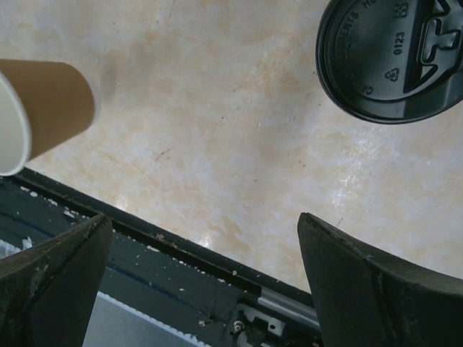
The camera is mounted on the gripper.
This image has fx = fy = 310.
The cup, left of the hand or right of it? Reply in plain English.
Left, I think.
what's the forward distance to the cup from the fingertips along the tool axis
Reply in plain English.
The cup is 9 centimeters ahead.
